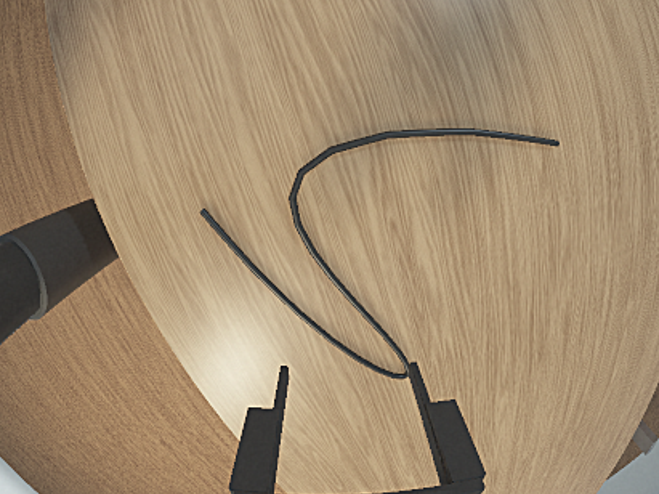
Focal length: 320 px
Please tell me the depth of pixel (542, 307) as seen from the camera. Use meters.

Maybe 0.255 meters.

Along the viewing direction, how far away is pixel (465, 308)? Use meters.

0.249 meters, roughly.

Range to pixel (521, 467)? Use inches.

Maybe 14.2 inches.

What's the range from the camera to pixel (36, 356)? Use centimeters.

About 117.0 centimeters from the camera.

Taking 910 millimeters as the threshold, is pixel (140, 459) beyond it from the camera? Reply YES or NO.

YES.

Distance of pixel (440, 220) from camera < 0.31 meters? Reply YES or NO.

YES.

